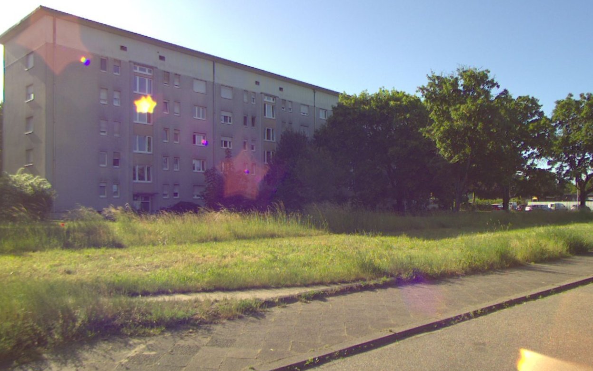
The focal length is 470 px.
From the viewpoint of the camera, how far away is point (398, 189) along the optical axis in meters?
49.2

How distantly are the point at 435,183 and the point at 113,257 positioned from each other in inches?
1699

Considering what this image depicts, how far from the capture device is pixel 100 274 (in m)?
7.55

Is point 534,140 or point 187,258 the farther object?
point 534,140

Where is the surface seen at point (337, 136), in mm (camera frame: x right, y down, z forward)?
(4400, -5029, 50711)

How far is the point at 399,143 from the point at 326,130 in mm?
8030

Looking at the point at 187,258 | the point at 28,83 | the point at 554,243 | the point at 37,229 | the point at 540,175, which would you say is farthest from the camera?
the point at 540,175

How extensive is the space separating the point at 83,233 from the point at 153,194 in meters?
32.4

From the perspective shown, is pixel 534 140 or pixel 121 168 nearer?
pixel 121 168

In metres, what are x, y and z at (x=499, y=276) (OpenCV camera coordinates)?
(4.03, 1.74, 9.40)

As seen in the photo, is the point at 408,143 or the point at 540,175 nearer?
the point at 408,143

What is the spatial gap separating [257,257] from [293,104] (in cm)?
5084

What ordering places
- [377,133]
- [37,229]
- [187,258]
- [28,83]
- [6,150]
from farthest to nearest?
[377,133], [6,150], [28,83], [37,229], [187,258]

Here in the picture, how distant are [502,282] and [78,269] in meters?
7.67

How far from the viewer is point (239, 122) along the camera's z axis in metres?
52.9

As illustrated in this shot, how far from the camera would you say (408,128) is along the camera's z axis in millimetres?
49376

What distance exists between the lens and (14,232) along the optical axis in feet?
43.0

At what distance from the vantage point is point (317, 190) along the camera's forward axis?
33865mm

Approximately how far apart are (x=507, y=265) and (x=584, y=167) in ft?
164

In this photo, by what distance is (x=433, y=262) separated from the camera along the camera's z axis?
957 centimetres

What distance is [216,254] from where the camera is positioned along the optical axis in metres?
10.5

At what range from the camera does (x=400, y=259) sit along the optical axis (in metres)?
9.30

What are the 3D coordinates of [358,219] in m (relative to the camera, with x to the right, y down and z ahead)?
(2.83, 1.49, 21.67)
